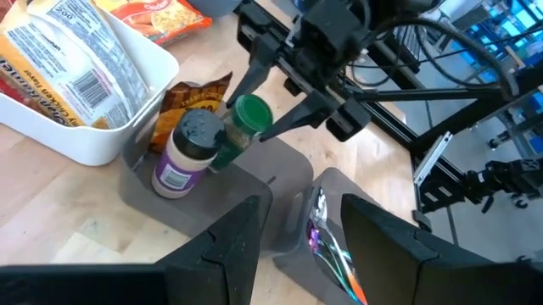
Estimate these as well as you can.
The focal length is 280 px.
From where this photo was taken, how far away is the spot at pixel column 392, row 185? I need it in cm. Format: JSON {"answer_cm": 59.8}
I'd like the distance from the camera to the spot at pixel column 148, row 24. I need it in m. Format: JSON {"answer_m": 0.399}
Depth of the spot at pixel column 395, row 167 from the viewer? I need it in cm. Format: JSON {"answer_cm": 65.1}
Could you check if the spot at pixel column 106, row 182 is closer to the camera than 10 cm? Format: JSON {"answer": false}
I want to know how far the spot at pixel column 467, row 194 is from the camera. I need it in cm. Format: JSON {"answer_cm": 78.3}
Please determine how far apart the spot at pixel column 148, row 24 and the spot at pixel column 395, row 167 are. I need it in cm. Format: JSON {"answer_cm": 57.9}
